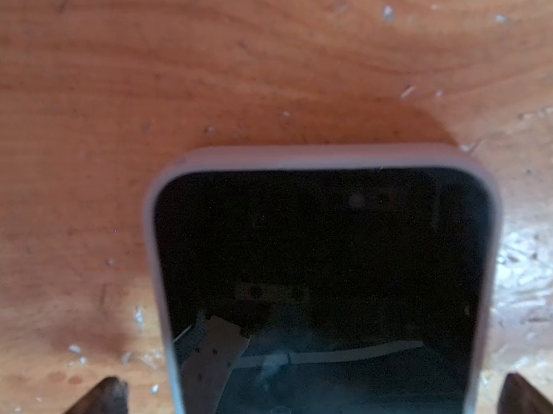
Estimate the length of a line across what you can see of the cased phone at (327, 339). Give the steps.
Actual span ≈ 7.6 cm
Edges: (161, 339), (486, 339)
Span in the image = 486 − 161 = 325 px
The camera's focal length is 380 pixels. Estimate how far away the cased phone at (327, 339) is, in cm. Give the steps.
Distance = focal length × actual span ÷ span in the image = 380 × 7.6 ÷ 325 = 8.9 cm
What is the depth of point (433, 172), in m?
0.077
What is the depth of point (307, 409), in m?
0.099
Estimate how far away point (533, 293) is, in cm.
9.7
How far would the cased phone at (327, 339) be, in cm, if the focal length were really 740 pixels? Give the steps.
Distance = focal length × actual span ÷ span in the image = 740 × 7.6 ÷ 325 = 17.3 cm
